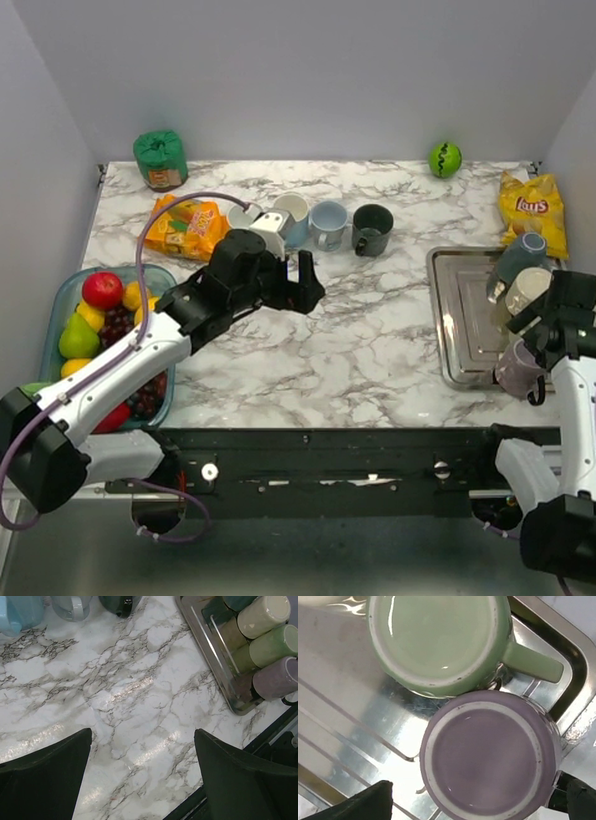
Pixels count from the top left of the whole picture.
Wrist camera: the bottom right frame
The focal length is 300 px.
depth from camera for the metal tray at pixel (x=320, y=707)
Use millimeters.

269

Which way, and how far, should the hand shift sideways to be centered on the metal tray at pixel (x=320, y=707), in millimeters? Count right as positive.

-147

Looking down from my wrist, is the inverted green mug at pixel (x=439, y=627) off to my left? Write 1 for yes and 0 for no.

1

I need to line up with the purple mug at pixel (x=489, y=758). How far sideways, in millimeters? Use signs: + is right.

5

